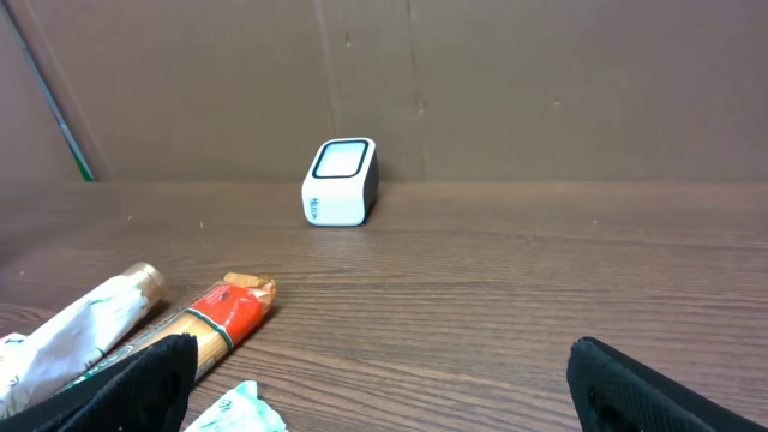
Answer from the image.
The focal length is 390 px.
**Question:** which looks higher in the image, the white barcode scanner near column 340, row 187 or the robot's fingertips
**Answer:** In the image, the white barcode scanner near column 340, row 187 appears higher than the robot's fingertips.

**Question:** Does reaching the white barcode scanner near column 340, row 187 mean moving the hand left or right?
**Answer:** It's left for the white barcode scanner near column 340, row 187.

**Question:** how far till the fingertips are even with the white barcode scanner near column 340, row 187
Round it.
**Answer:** About 41 centimeters along the axis.

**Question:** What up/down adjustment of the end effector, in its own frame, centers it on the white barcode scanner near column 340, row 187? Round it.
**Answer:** Go 11 centimeters down.

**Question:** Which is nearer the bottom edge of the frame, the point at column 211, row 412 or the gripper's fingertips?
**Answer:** The point at column 211, row 412 is nearer the bottom of the frame than the gripper's fingertips.

